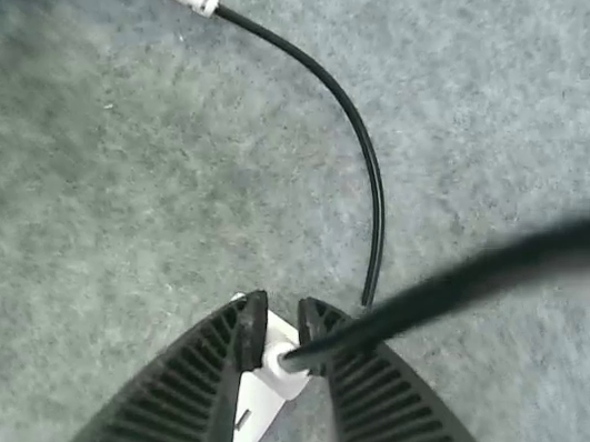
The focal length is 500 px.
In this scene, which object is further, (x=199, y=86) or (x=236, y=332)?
(x=199, y=86)

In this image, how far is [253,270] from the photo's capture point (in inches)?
6.74

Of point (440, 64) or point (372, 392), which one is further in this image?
point (440, 64)

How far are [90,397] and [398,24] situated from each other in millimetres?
166

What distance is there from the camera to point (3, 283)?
0.15m

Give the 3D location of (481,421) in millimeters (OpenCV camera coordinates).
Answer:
(73, 78, 191)

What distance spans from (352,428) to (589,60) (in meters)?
0.20

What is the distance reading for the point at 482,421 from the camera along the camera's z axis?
19.1cm

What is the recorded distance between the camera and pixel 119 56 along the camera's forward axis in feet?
0.54

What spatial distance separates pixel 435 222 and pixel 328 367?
10.0cm

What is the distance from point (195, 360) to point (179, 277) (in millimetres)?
67

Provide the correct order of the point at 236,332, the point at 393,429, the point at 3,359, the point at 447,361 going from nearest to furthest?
the point at 393,429 → the point at 236,332 → the point at 3,359 → the point at 447,361

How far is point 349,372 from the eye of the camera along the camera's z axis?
10.1 cm

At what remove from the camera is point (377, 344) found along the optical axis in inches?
4.17

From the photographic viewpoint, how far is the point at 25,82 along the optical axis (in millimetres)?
157

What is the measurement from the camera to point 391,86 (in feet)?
0.61

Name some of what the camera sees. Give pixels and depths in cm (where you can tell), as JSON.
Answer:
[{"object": "grey tabletop", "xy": [531, 97], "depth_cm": 20.1}, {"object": "white plug", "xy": [276, 365]}]

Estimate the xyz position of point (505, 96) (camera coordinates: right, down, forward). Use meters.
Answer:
(0.084, -0.050, 0.198)
